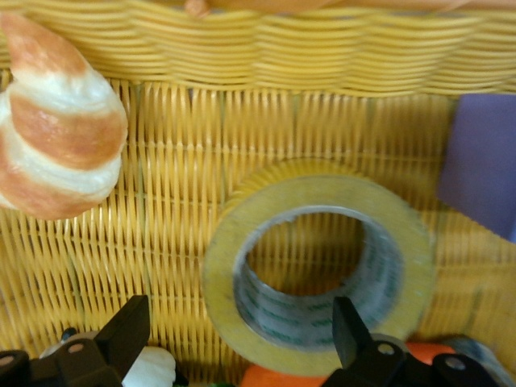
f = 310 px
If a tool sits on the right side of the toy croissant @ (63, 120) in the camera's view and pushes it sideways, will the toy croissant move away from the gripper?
yes

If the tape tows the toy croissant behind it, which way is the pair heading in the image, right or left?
right

